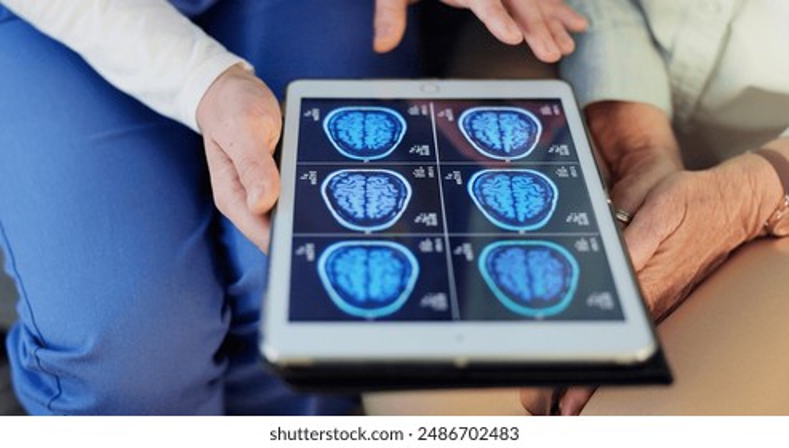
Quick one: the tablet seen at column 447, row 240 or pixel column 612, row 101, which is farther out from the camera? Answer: pixel column 612, row 101
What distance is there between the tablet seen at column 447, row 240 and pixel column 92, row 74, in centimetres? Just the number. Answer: 22.8
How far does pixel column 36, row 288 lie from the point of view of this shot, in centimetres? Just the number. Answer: 72.4
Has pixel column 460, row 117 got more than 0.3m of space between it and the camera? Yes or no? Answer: Yes
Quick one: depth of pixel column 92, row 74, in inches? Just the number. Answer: 29.5
